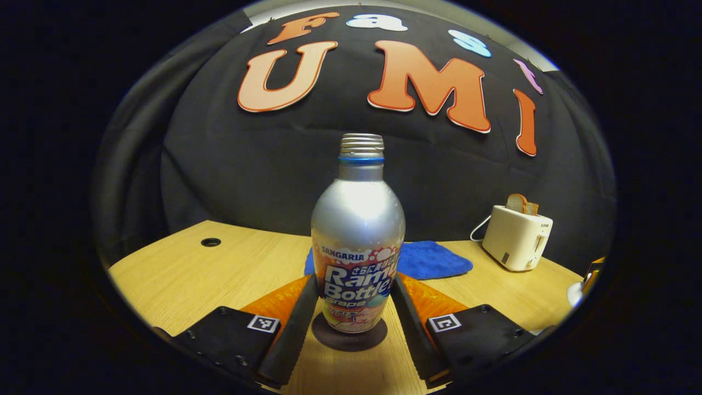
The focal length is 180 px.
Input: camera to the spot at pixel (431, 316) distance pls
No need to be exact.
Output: 0.07 m
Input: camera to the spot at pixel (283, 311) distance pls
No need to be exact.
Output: 0.08 m
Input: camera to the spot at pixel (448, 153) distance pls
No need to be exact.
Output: 0.37 m
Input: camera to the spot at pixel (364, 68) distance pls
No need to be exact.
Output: 0.32 m
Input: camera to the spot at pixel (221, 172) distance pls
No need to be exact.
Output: 0.38 m
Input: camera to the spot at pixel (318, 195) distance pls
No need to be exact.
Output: 0.40 m
